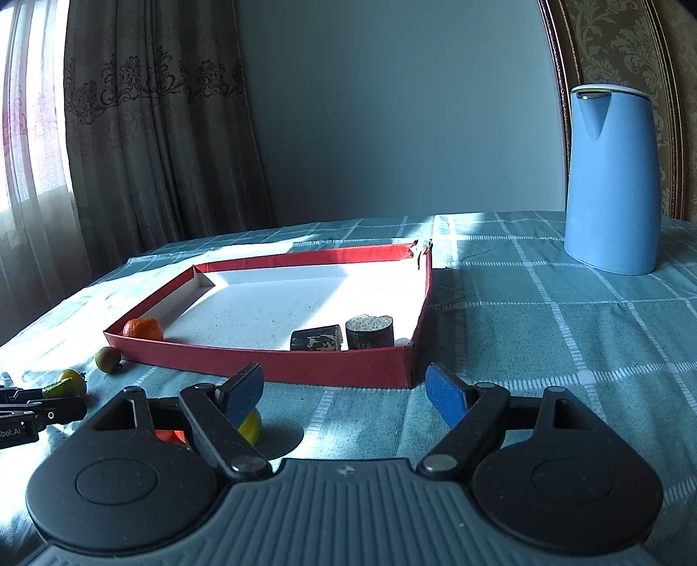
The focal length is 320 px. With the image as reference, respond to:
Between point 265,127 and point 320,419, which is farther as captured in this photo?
point 265,127

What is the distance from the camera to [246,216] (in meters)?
1.371

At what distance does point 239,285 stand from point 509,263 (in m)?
0.344

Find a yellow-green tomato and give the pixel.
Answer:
(252, 426)

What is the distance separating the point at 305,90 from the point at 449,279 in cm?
115.8

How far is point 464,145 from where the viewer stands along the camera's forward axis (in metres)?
0.955

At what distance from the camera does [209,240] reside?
0.730m

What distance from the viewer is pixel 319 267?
0.388 m

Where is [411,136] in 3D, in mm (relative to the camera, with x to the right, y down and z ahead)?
(234, -533, 1033)

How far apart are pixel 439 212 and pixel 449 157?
200 millimetres

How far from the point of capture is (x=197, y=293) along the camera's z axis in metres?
0.422

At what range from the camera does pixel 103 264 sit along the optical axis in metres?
0.872

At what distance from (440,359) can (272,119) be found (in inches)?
53.36

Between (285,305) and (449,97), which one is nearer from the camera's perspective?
(285,305)

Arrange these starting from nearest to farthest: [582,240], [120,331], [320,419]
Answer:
[320,419] < [120,331] < [582,240]

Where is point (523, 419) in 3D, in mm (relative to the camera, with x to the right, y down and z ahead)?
(54, 39, 82)

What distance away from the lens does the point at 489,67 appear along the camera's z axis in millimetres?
790

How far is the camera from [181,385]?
243 millimetres
